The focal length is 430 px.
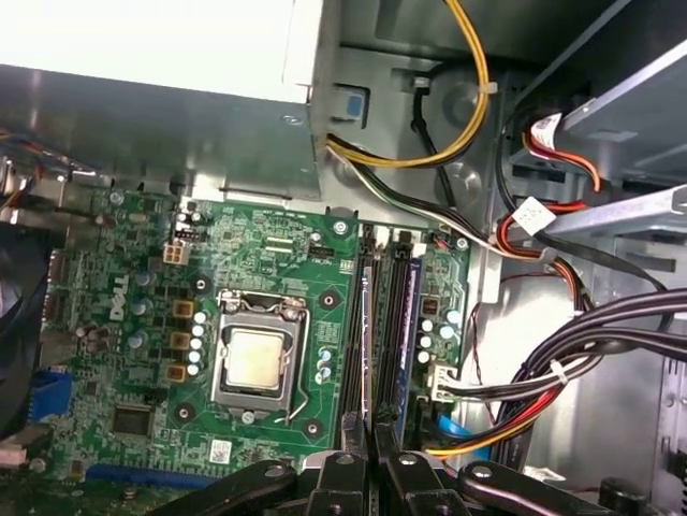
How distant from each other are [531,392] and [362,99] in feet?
0.63

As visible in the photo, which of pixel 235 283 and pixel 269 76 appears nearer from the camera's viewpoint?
pixel 269 76

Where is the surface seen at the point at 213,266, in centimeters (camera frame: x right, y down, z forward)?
(-7.5, 0.1, 24.9)

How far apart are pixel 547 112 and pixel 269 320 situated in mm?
178

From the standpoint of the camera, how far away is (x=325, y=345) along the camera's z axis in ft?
0.82

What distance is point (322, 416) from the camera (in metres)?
0.25

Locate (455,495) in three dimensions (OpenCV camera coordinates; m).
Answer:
(0.022, 0.045, 0.082)

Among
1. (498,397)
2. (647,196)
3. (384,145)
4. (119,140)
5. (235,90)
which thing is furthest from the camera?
(384,145)

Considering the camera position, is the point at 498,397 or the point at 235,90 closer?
the point at 235,90

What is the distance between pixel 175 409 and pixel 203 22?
209 millimetres

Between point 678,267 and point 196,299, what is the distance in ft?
0.89

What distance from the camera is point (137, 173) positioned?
243 millimetres

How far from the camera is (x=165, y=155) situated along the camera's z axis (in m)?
0.19

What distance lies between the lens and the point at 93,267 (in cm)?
24.7

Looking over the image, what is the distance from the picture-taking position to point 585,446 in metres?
0.27

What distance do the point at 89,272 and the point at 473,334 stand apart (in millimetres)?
233

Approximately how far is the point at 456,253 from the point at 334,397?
0.11 meters

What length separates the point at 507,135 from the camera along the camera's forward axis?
262mm

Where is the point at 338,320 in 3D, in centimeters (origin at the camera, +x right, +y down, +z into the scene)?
(-0.2, 3.3, 25.0)

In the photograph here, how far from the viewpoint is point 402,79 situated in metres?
0.27

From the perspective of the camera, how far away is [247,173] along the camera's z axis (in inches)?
8.11

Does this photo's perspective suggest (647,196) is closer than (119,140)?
Yes

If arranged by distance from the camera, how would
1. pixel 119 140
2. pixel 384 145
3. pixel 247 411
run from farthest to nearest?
pixel 384 145, pixel 247 411, pixel 119 140
